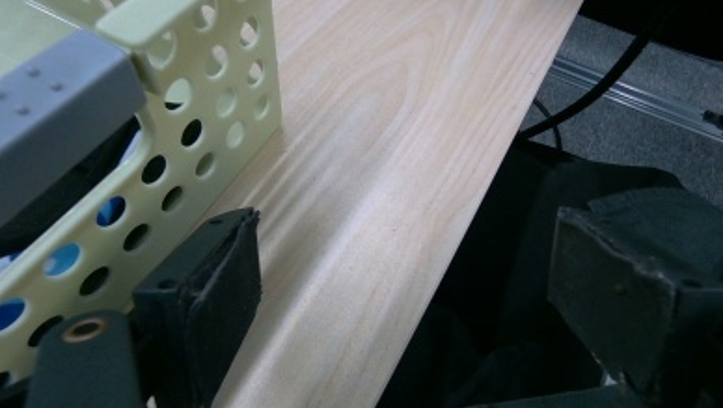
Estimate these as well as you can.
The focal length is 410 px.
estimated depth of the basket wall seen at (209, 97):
11.4 cm.
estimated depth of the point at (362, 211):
15.1 cm.
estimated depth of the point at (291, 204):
15.1 cm.
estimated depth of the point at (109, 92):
7.0 cm.
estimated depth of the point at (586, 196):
26.8 cm.
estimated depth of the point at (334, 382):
12.0 cm.
